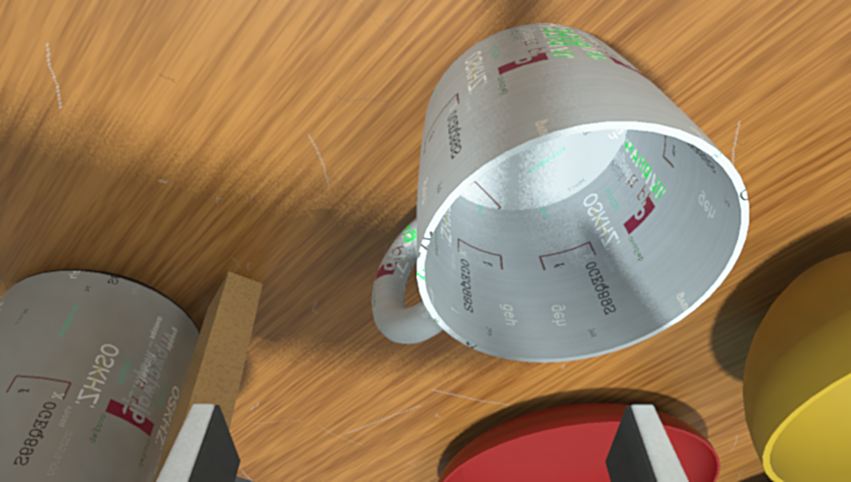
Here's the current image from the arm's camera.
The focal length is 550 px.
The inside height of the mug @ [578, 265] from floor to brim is 59 millimeters.
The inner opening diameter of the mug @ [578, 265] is 71 millimeters.
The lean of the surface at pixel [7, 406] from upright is 0 degrees.
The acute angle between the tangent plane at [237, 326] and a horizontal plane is 90 degrees.
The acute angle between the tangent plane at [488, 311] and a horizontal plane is 87 degrees.
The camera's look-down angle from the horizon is 48 degrees.
